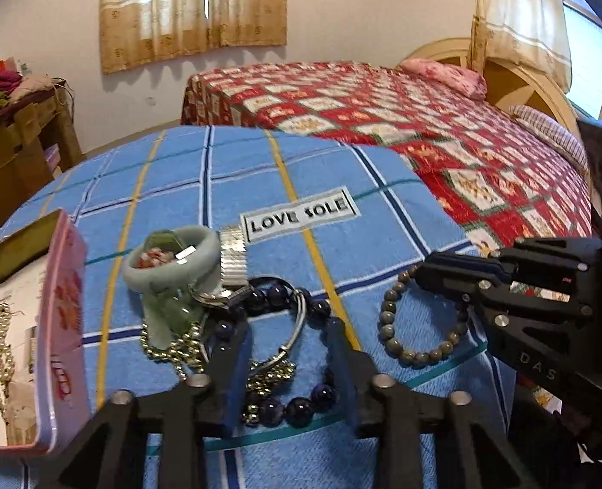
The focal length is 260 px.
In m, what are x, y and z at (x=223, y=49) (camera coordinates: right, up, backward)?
(-0.600, 1.595, -1.638)

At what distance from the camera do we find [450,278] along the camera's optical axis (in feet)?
0.440

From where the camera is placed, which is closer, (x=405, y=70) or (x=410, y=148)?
(x=410, y=148)

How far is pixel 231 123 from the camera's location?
68.0cm

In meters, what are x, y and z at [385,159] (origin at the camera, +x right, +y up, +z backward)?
(0.086, 0.087, -0.249)

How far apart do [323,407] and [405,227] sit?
0.146 meters

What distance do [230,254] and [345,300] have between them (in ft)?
0.252

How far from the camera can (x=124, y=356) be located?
0.407ft

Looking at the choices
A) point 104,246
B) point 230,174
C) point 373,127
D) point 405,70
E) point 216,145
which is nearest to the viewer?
point 104,246

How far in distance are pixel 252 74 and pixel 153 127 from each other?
1424 millimetres

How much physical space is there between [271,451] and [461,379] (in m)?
0.108

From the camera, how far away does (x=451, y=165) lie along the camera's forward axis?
0.321 meters

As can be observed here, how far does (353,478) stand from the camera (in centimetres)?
8.3

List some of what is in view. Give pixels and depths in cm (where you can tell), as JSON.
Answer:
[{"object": "blue checked cloth", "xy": [329, 173], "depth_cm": 24.5}, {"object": "dark blue bead bracelet", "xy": [300, 412]}, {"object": "grey-green bead bracelet", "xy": [419, 319]}, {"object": "silver bangle", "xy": [295, 332]}, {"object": "pale green bangle", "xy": [170, 259]}, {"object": "gold bead chain", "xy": [167, 354]}]

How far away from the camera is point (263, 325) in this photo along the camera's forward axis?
15.0 centimetres

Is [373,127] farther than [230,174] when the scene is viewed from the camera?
Yes

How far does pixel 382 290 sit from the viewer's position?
16.5 cm

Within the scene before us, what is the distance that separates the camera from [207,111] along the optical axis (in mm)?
870
